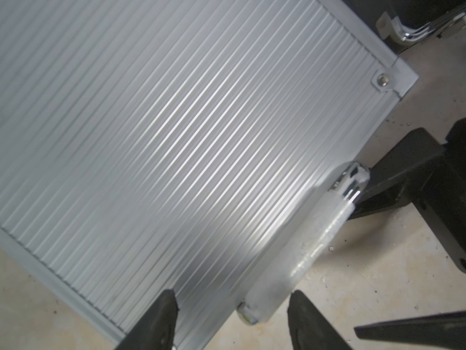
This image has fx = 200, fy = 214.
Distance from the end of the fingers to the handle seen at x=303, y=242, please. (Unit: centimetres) 4.4 cm
